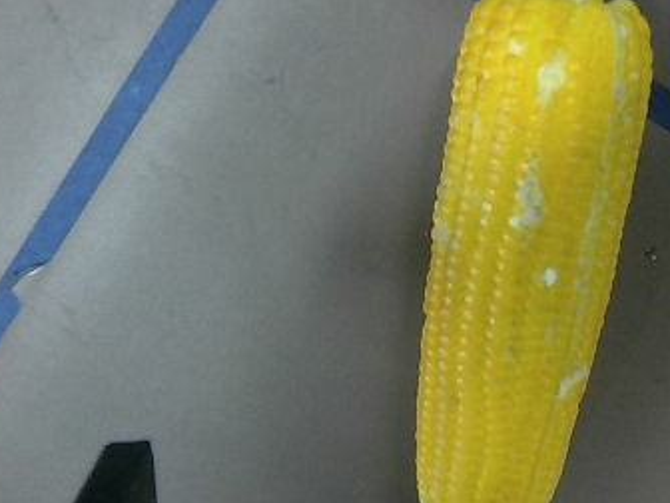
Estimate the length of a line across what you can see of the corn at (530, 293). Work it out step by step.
Actual span ~ 4.7 cm
Edge pixels: (428, 278), (605, 305)
Apparent span = sqrt((605 - 428)**2 + (305 - 278)**2) = 179 px
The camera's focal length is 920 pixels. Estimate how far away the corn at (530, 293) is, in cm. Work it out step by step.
Distance from the camera = focal length * actual span / apparent span = 920 * 4.7 / 179 = 24.2 cm
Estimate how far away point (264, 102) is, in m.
0.277
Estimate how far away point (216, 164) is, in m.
0.281
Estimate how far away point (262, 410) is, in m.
0.292
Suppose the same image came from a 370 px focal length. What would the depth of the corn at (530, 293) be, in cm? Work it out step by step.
Distance from the camera = focal length * actual span / apparent span = 370 * 4.7 / 179 = 9.7 cm
